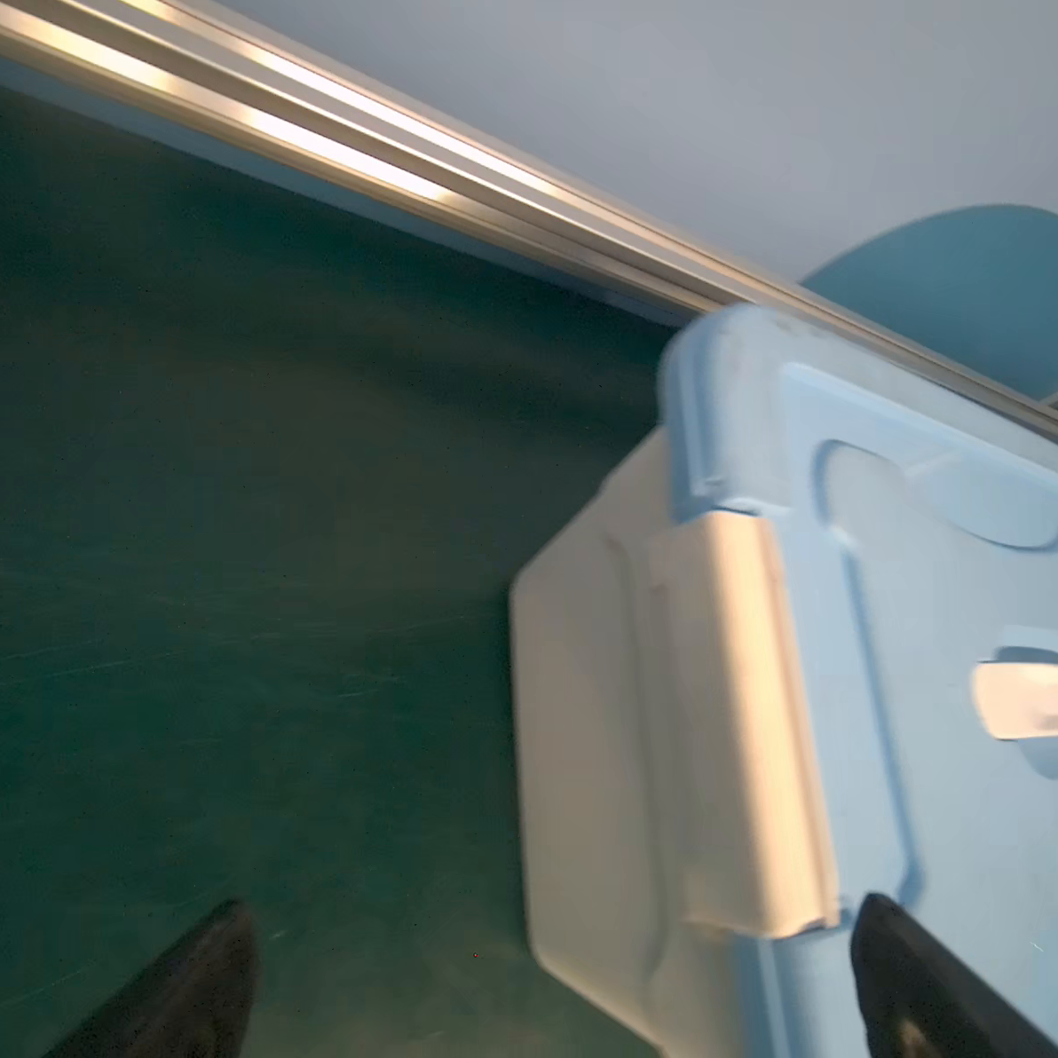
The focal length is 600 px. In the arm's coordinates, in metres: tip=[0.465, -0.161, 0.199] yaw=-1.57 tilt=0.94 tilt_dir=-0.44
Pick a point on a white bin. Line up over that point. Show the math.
White bin: at (856, 682)
Going straight down, the gripper lands at: (316, 857)
Error right in the image ≈ 0.103 m
Error up in the image ≈ 0.046 m
Image right, in the arm's axes = (cos(yaw), sin(yaw)) = (cos(-1.57), sin(-1.57)) = (0.001, -1.000)
Image up, in the arm's axes = (-sin(yaw), cos(yaw)) = (1.000, 0.001)
Move = error right × image right + error up × image up = 0.103 × (0.001, -1.000) + 0.046 × (1.000, 0.001) = (0.046, -0.103) m
Goal = tip + move = (0.465, -0.161) + (0.046, -0.103) = (0.511, -0.264) m
Length of the move = √(0.046² + (-0.103)²) = 0.113 m
Lined up already (within 0.02 m)? 0.113 ≥ 0.02, so no
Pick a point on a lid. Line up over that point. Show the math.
Lid: at (1022, 801)
Going straight down, the gripper lands at: (316, 857)
Error right in the image ≈ 0.183 m
Error up in the image ≈ 0.017 m
Image right, in the arm's axes = (cos(yaw), sin(yaw)) = (cos(-1.57), sin(-1.57)) = (0.001, -1.000)
Image up, in the arm's axes = (-sin(yaw), cos(yaw)) = (1.000, 0.001)
Move = error right × image right + error up × image up = 0.183 × (0.001, -1.000) + 0.017 × (1.000, 0.001) = (0.017, -0.183) m
Goal = tip + move = (0.465, -0.161) + (0.017, -0.183) = (0.482, -0.344) m
Length of the move = √(0.017² + (-0.183)²) = 0.184 m
Lined up already (within 0.02 m)? 0.184 ≥ 0.02, so no
